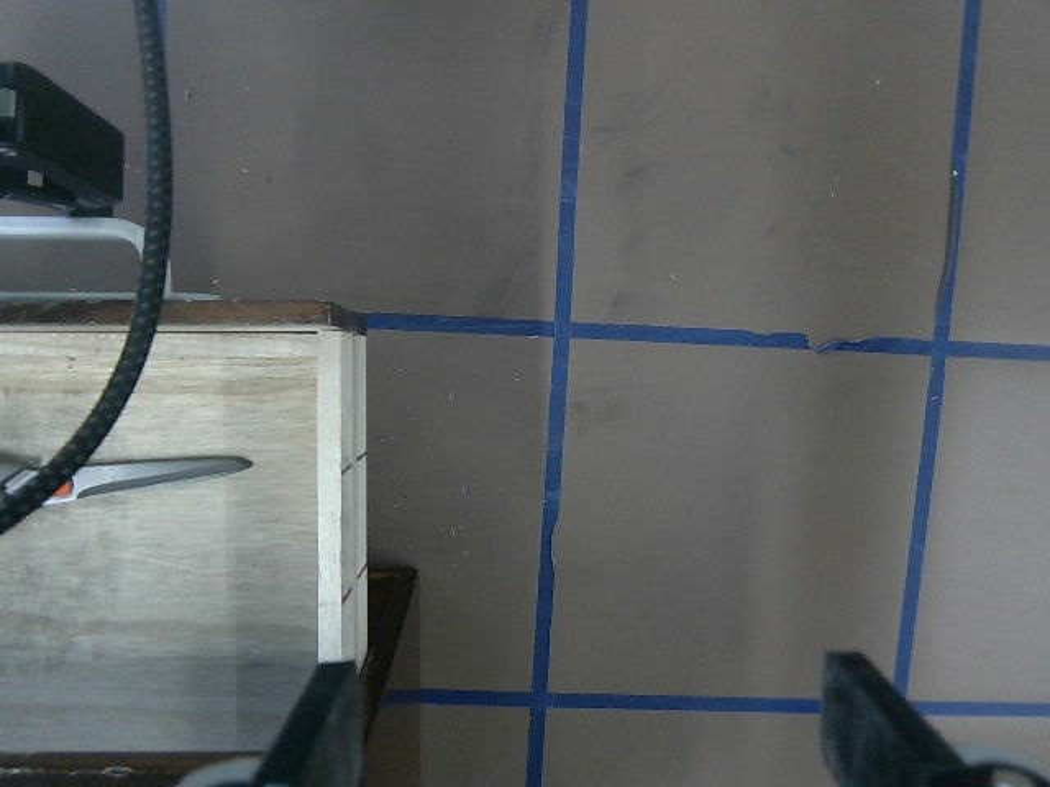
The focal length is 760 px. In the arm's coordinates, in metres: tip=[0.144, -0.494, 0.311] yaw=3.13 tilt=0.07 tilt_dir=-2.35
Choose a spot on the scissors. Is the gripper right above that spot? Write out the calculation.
Scissors: pixel (115, 476)
Spot straight below the gripper: (527, 463)
Gap right in the picture ≈ -0.190 m
Gap up in the picture ≈ 0.017 m
Picture right, in the arm's axes = (cos(yaw), sin(yaw)) = (cos(3.13), sin(3.13)) = (-1.000, 0.012)
Picture up, in the arm's axes = (-sin(yaw), cos(yaw)) = (-0.012, -1.000)
Move = gap right × picture right + gap up × picture up = -0.190 × (-1.000, 0.012) + 0.017 × (-0.012, -1.000) = (0.190, -0.019) m
Target = tip + move = (0.144, -0.494) + (0.190, -0.019) = (0.334, -0.513) m
Distance to move = √(0.190² + (-0.019)²) = 0.191 m
Lined up (within 0.02 m)? 0.191 ≥ 0.02, so no
